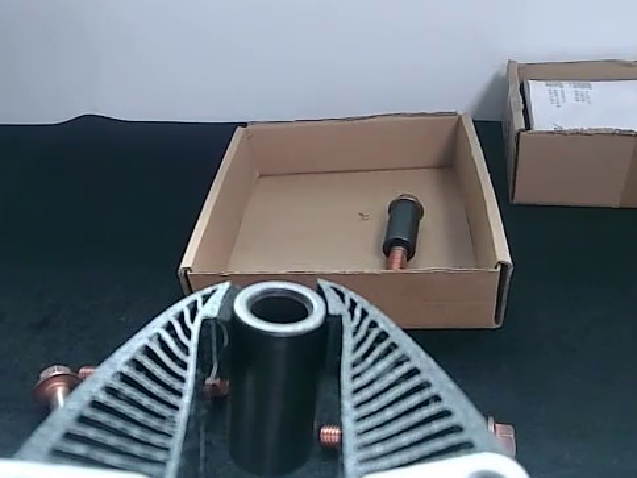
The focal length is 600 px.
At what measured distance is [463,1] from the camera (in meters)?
0.412

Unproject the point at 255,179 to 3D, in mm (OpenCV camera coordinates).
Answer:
(-44, -42, 416)

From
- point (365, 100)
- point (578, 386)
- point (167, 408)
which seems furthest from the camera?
point (365, 100)

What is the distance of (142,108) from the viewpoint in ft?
1.661

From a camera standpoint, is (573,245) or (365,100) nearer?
(573,245)

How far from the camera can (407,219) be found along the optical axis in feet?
1.115

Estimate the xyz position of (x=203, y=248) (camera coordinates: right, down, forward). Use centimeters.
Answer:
(-6.0, 0.5, 30.8)

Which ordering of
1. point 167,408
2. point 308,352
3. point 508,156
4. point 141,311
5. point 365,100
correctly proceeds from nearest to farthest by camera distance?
point 167,408, point 308,352, point 141,311, point 508,156, point 365,100

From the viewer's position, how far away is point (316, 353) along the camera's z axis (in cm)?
12.2

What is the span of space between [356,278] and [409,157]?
0.153m

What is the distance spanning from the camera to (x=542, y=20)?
1.351ft

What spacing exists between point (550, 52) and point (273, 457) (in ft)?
1.262

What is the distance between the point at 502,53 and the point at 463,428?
1.279 ft

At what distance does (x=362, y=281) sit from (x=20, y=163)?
1.109 feet

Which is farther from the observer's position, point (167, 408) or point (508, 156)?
point (508, 156)

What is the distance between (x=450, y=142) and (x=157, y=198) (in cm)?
20.6

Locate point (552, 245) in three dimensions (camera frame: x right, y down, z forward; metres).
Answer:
(0.130, 0.003, 0.343)

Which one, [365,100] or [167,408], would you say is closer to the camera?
[167,408]

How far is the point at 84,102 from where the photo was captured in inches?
20.15

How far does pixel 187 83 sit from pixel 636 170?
33.2 centimetres

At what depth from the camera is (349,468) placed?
0.086 m

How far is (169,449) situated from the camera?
8.7 centimetres

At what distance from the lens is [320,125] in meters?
0.405
